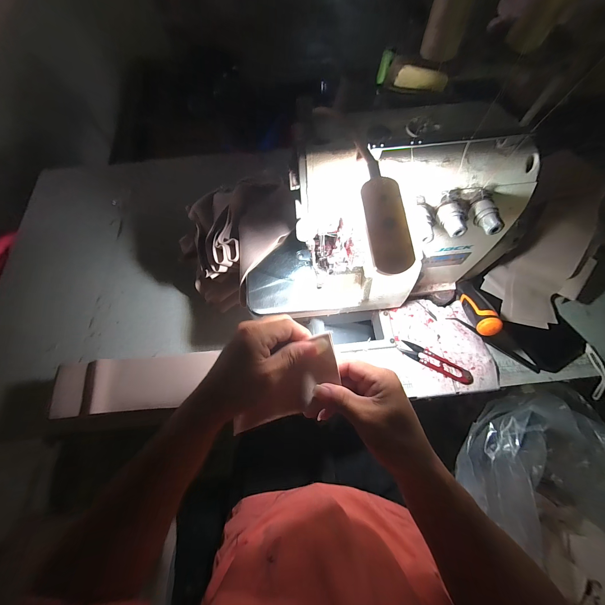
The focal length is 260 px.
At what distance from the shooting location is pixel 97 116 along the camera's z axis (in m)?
1.304

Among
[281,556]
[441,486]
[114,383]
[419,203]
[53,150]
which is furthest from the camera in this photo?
[53,150]

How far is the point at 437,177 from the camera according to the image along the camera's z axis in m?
0.240

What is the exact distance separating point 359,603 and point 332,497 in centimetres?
15.6

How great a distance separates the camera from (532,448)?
370 millimetres

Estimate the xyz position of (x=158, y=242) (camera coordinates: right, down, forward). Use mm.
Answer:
(-275, -115, 489)

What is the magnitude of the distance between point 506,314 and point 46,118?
165.0 centimetres

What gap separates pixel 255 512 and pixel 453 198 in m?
0.489

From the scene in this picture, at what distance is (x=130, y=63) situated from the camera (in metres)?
1.665

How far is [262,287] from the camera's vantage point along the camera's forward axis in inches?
12.70

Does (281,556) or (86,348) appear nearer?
(281,556)

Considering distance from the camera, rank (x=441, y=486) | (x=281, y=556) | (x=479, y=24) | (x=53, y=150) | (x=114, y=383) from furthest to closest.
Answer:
(x=53, y=150) > (x=479, y=24) > (x=114, y=383) > (x=281, y=556) > (x=441, y=486)

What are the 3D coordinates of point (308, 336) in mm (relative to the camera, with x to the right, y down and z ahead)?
(5, 31, 230)

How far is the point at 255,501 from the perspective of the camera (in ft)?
1.351

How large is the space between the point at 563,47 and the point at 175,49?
2.582 m

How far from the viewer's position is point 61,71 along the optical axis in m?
1.071

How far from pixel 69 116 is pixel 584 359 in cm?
187.1

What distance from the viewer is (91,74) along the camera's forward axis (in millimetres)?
1250

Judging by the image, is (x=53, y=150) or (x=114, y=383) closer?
(x=114, y=383)

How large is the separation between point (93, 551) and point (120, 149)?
1.929 metres

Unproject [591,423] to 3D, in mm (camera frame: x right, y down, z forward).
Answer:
(429, 180, 381)

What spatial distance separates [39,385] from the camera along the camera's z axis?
0.393 metres

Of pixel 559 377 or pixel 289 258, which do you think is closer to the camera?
pixel 289 258
